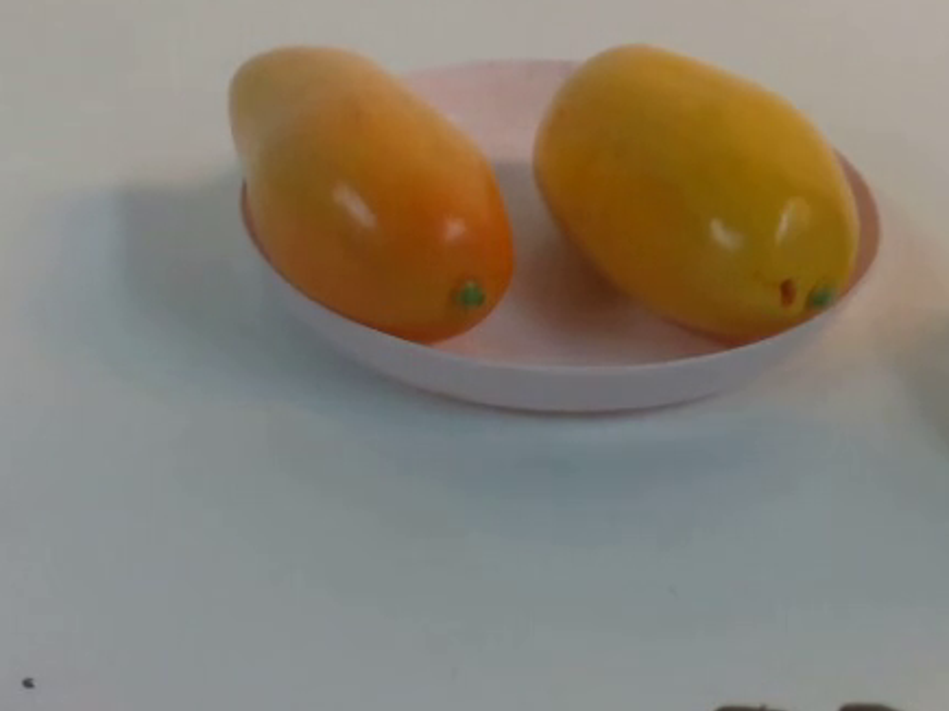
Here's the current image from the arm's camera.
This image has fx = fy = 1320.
Can I get the width of the plump fruit seen at (374,203)? -> ~60 mm.
For this image, determine the depth of the pink plate seen at (566,345). -> ~368 mm.
